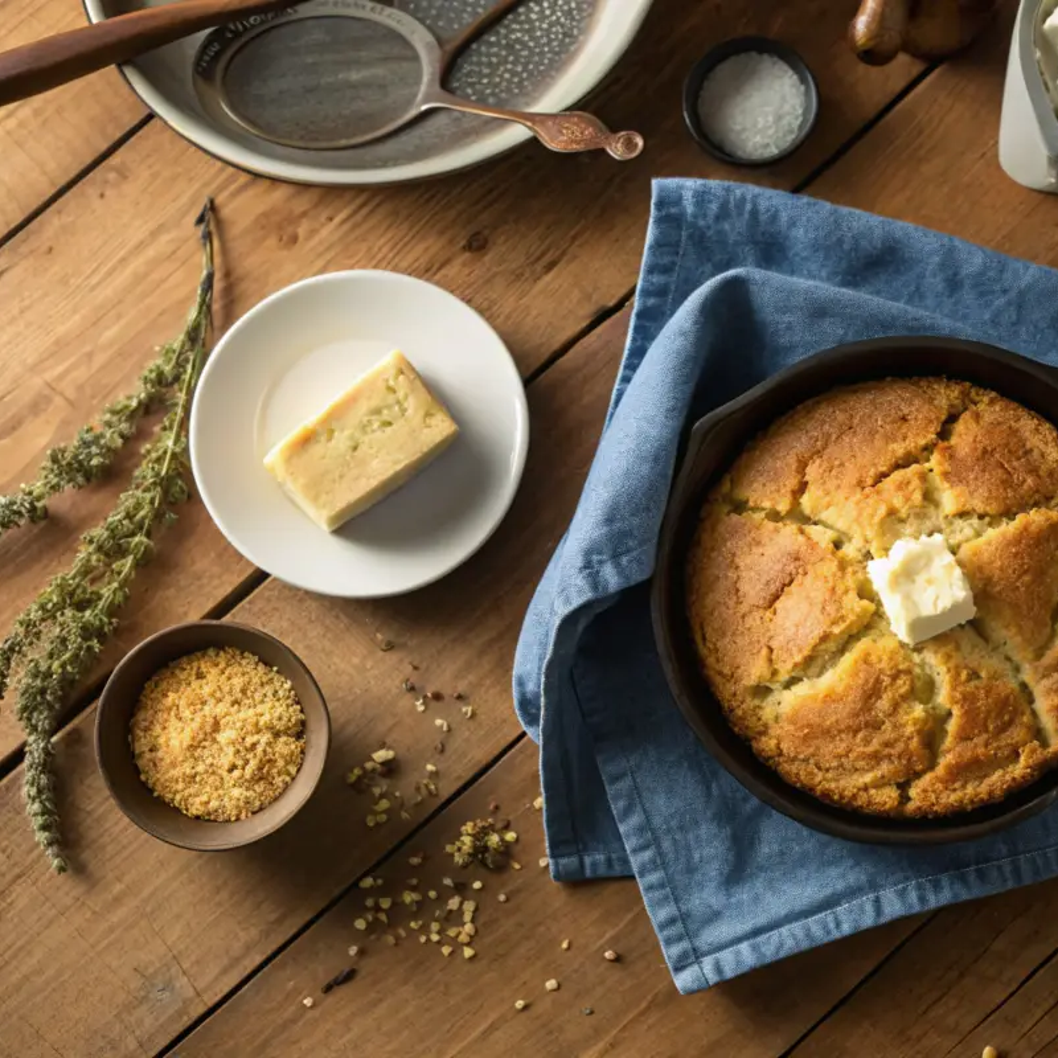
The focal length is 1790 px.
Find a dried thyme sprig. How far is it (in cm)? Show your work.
Location: (99, 573)
Edges: (37, 840), (208, 201)
Apparent size = √((208 − 37)² + (840 − 201)²) = 661 px
Real size ≈ 30.5 cm
Distance = focal length × real size ÷ apparent size = 1790 × 30.5 ÷ 661 = 82.6 cm
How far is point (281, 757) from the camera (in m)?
0.808
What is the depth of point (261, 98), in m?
0.840
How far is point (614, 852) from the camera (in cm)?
82.3
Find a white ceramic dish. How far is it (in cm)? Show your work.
Location: (319, 370)
Edges: (196, 414), (525, 446)
Apparent size = √((525 − 196)² + (446 − 414)²) = 331 px
Real size ≈ 15.3 cm
Distance = focal length × real size ÷ apparent size = 1790 × 15.3 ÷ 331 = 82.7 cm
